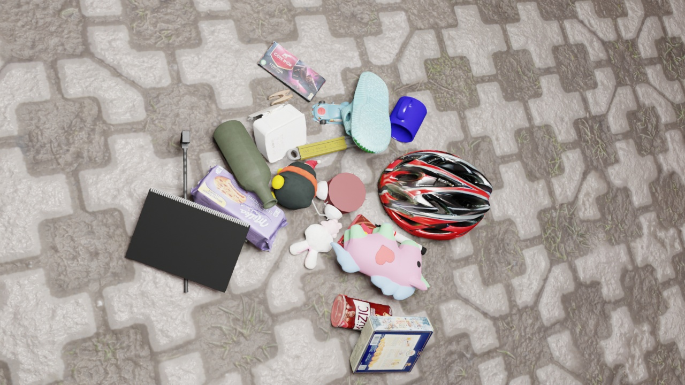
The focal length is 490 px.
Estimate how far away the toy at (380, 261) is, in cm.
109.1
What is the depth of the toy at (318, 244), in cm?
110.2
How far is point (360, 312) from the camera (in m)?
1.056
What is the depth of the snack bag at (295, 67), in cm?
116.6
